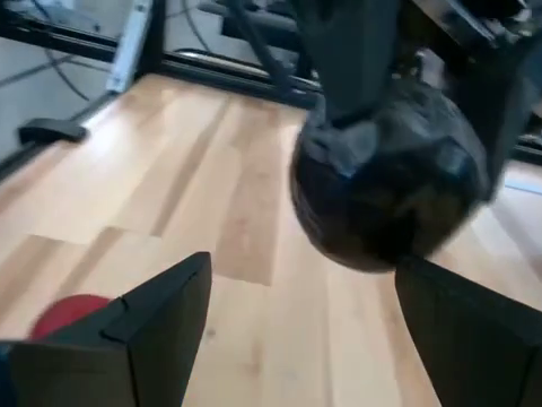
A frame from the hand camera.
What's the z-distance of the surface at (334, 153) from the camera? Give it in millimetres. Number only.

102

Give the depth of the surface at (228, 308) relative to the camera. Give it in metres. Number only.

0.248

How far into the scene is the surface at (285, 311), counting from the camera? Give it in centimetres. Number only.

25.5

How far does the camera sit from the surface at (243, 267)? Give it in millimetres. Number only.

282

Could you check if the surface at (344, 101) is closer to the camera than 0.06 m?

no

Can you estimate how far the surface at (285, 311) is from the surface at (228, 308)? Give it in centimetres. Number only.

3.9

